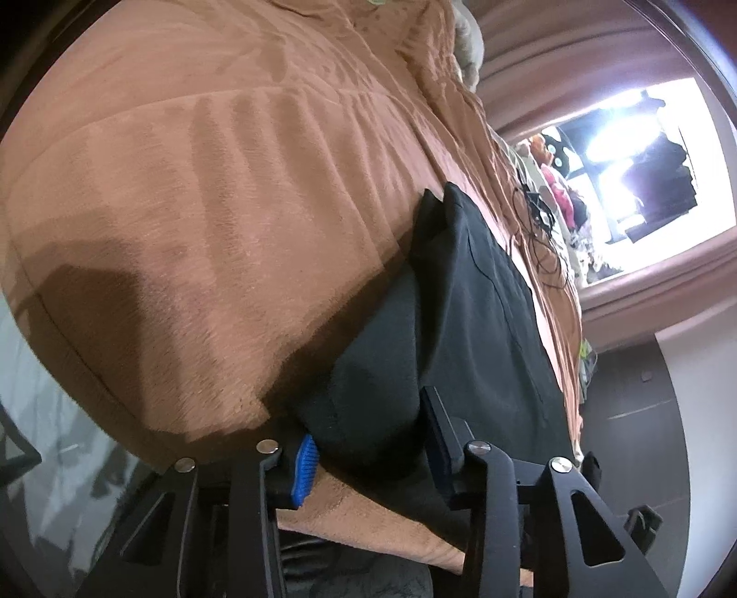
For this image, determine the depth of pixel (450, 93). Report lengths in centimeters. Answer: 58.5
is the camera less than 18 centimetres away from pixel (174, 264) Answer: Yes.
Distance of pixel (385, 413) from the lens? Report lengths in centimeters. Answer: 10.5
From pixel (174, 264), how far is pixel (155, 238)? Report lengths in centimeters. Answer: 1.4
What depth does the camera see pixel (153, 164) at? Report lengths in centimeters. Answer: 8.2
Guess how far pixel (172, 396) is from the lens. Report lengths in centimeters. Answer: 7.4
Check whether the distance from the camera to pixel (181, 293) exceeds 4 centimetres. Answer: Yes.
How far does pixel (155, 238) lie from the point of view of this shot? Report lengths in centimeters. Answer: 8.0
